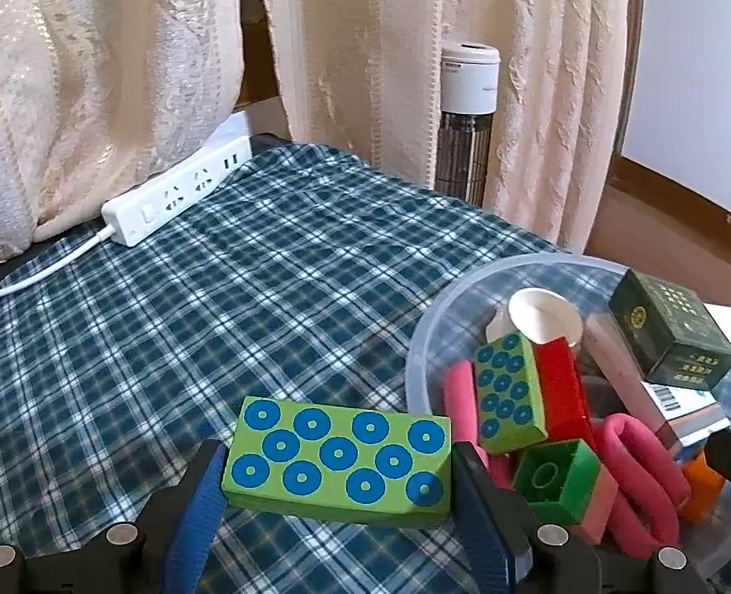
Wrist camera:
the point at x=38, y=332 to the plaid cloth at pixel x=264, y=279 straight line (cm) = 19.9
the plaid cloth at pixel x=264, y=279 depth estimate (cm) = 32.4
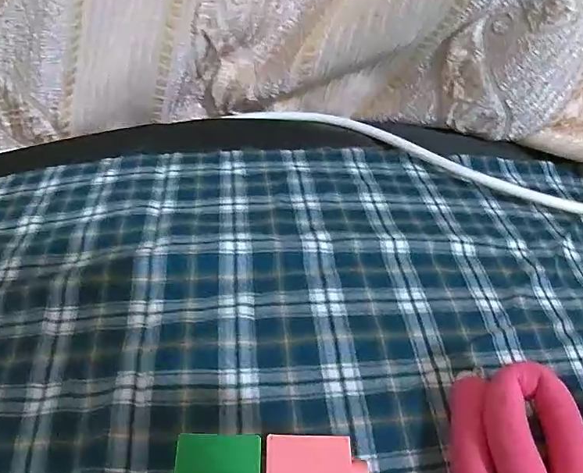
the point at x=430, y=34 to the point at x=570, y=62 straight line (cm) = 8.8
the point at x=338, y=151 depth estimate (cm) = 31.4
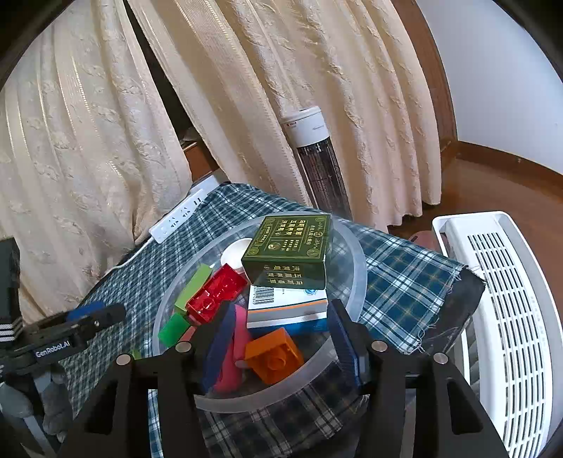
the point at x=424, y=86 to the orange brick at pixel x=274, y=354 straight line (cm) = 134.7
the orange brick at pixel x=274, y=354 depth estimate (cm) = 13.2
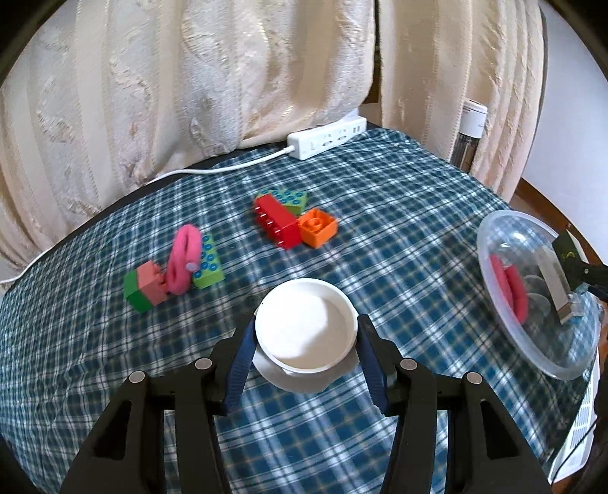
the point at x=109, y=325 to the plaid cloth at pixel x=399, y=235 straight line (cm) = 34.2
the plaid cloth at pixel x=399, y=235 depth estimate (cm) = 24.2
